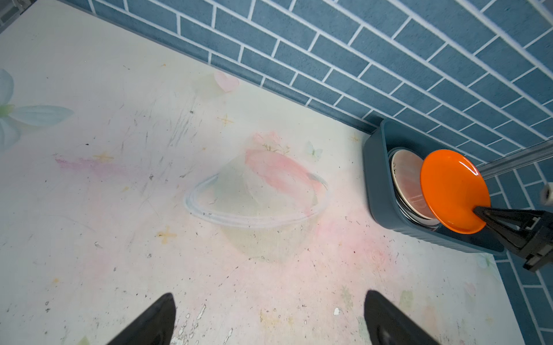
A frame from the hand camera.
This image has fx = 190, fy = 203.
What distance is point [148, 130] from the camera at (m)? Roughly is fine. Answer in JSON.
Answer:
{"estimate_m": 0.31}
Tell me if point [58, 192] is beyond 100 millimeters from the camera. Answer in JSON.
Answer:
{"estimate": true}
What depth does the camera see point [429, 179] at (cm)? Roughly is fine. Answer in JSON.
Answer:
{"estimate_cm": 36}
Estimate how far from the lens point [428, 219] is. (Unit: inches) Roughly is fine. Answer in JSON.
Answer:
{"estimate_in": 15}
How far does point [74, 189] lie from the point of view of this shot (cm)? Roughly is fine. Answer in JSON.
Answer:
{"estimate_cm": 25}
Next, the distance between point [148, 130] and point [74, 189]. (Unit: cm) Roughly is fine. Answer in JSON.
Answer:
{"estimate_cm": 12}
